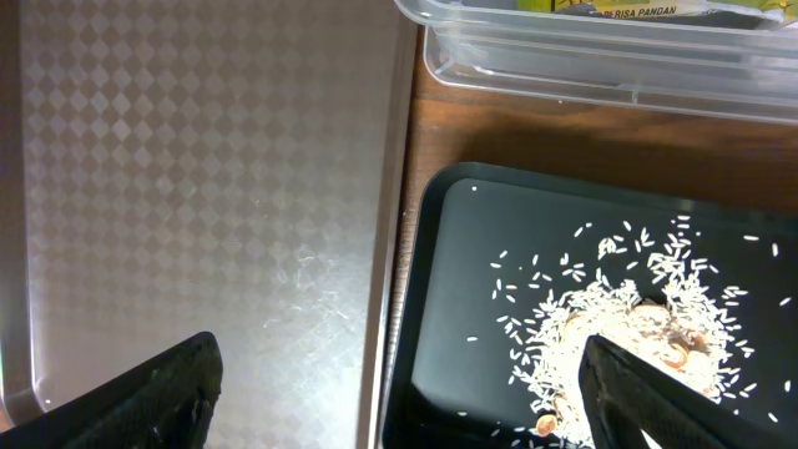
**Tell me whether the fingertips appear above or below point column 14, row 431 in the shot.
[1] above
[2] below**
1

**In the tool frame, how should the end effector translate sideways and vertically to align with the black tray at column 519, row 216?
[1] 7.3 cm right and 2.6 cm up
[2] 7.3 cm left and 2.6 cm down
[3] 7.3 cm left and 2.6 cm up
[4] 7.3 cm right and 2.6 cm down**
4

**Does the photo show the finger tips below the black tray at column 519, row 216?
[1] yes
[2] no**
1

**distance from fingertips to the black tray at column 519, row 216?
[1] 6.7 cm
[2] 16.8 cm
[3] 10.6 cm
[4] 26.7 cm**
2

